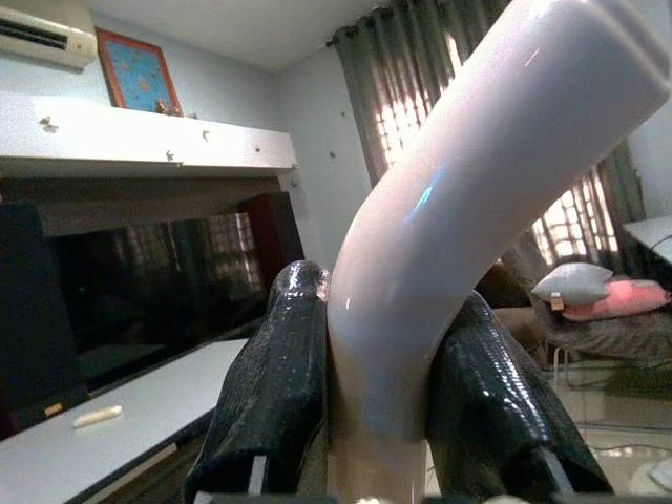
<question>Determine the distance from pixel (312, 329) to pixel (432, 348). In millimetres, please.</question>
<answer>19 millimetres</answer>
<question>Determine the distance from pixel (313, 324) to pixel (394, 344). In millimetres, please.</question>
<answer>14 millimetres</answer>
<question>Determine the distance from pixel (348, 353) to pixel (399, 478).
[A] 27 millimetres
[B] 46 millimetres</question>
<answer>[A]</answer>
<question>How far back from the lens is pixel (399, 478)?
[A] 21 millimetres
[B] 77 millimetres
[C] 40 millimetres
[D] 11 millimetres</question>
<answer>[B]</answer>
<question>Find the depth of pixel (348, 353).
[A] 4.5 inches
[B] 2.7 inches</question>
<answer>[B]</answer>
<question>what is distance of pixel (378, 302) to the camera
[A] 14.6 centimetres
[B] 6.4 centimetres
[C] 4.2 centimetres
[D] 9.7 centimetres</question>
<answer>[B]</answer>
